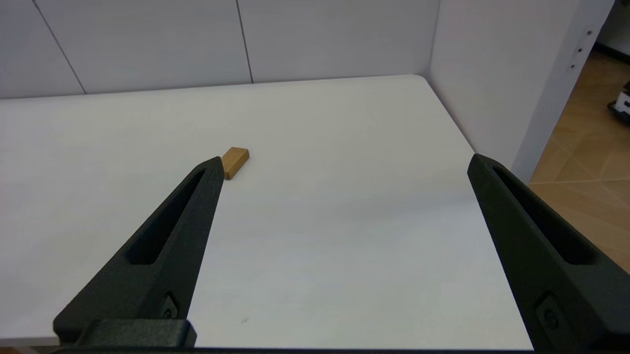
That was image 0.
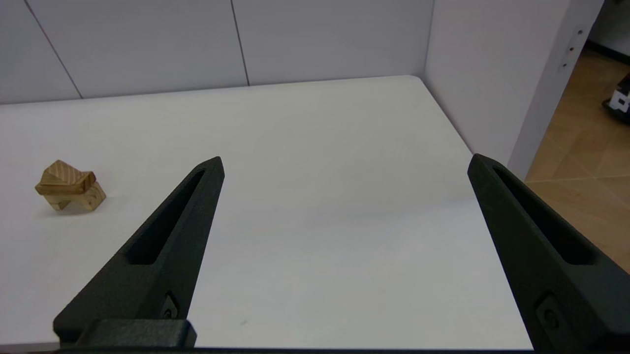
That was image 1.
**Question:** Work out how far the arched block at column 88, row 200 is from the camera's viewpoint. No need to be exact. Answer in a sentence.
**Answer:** That's 0.40 m.

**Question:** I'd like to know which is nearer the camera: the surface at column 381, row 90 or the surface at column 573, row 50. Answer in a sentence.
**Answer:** The surface at column 573, row 50 is closer to the camera.

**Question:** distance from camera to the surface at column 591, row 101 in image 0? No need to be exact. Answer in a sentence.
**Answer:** The camera is 2.38 m from the surface at column 591, row 101 in image 0.

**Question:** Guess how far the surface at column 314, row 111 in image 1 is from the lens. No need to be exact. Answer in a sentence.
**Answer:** It's 0.59 m away.

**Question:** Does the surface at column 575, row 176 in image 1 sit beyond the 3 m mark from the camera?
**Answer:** No

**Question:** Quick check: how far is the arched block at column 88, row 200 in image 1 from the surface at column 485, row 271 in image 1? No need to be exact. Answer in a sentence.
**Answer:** I'd say 0.47 m.

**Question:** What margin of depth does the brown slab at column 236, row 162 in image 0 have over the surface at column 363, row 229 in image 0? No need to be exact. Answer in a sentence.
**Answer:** The brown slab at column 236, row 162 in image 0 is farther by 0.10 m.

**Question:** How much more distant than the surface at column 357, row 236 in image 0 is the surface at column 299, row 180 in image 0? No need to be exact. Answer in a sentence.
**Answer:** It's 0.09 m deeper.

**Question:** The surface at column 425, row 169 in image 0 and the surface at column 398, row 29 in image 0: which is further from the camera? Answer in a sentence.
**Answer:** It's the surface at column 398, row 29 in image 0.

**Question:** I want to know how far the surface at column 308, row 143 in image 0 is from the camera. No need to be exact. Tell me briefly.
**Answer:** About 0.50 m from the camera.

